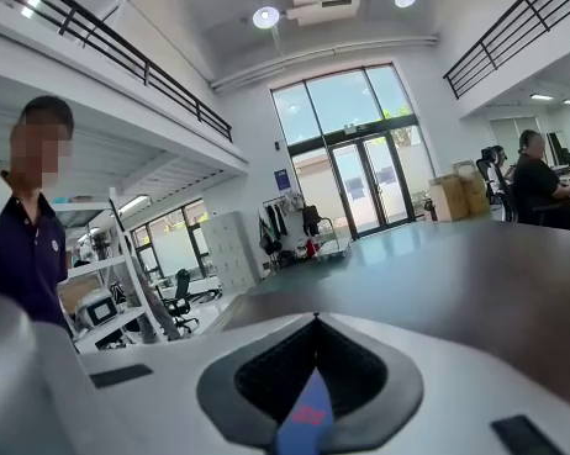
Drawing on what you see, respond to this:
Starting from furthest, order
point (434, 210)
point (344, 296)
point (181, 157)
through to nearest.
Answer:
point (434, 210)
point (181, 157)
point (344, 296)

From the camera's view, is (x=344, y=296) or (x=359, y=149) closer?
(x=344, y=296)

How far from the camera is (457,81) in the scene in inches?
112.95

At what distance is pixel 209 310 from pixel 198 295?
147.0 cm

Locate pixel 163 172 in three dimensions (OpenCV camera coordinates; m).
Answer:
(-2.433, -1.060, 3.376)

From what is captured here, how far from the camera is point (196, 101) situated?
311.8 centimetres

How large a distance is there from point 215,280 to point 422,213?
233.86 inches

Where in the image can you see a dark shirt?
(22, 234)

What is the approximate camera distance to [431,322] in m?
0.327

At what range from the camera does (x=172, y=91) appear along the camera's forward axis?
2.501 m

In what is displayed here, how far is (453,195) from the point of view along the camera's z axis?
2997mm

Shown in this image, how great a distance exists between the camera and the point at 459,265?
450 millimetres

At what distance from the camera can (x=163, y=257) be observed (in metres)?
5.418

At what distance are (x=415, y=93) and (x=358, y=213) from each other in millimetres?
3800

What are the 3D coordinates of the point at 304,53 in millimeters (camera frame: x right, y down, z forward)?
(306, -4352, 3596)

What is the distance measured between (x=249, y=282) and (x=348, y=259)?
2.434 m

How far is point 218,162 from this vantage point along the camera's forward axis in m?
3.344

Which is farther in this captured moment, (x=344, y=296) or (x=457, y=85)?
(x=457, y=85)
